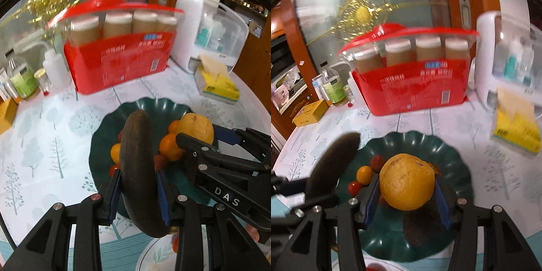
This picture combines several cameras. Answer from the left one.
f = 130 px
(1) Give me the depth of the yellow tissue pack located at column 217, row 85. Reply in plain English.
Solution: Somewhere near 11.0 inches.
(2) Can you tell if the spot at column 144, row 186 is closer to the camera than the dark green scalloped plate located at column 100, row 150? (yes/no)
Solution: Yes.
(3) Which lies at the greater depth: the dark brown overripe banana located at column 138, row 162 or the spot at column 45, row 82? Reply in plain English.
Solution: The spot at column 45, row 82, I'd say.
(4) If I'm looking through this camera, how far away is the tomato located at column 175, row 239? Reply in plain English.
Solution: Maybe 5.7 inches.
